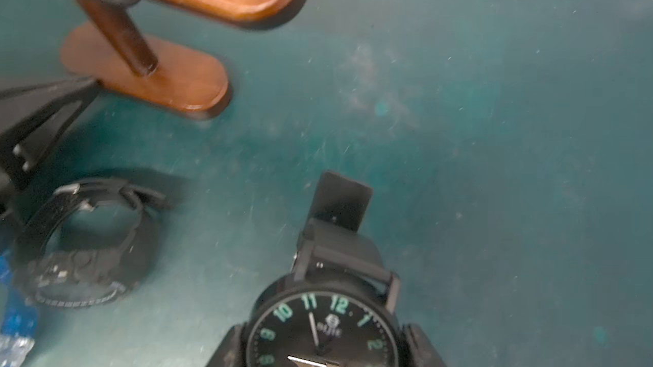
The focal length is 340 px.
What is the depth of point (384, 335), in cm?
9.0
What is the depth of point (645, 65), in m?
0.318
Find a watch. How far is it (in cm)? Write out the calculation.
Location: (320, 333)
Opposite edges: (257, 300), (396, 300)
Span in pixels = 396 - 257 = 139 px
Physical span: about 3.8 cm
Distance = focal length * physical span / span in pixels = 340 * 3.8 / 139 = 9.3 cm
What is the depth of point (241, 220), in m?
0.245
